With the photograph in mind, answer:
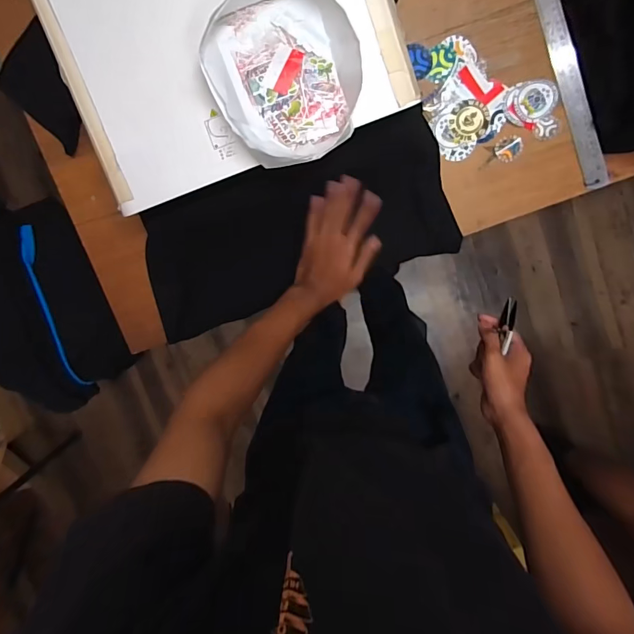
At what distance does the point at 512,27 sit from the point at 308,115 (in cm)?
38.1

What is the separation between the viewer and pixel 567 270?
153.0cm

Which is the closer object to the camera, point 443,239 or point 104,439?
point 443,239

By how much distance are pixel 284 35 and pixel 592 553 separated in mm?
649

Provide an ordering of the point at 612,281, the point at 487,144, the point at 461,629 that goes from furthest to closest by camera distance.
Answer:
the point at 612,281, the point at 487,144, the point at 461,629

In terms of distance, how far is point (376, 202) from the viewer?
57.7 cm

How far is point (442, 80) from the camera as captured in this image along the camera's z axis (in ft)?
1.972

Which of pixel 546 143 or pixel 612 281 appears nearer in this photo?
pixel 546 143

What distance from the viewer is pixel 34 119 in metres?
0.597

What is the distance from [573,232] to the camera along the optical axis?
1.463 metres

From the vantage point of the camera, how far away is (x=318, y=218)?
590mm

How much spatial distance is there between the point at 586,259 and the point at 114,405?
71.20 inches

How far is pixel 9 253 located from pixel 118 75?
676mm

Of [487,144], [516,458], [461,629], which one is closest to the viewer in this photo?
[461,629]

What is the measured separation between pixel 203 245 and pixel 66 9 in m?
0.363

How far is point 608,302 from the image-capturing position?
1527mm

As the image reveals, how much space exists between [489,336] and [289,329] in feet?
0.948

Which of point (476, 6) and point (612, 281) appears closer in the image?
point (476, 6)

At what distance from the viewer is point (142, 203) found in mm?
498

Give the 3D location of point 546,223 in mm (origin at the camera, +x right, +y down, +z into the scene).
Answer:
(790, -344, 1479)

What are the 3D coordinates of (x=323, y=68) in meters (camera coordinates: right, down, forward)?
(0.006, -0.290, 0.439)

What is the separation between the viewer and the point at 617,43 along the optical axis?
1.714 ft

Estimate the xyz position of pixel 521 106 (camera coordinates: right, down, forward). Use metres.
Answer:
(0.305, -0.322, 0.609)
